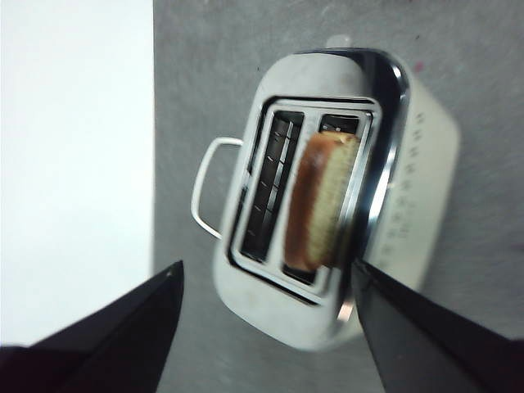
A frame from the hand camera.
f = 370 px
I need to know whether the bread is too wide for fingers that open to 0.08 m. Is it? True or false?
False

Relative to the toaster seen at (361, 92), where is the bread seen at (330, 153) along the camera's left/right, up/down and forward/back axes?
Left by 0.028 m; down by 0.051 m; back by 0.024 m

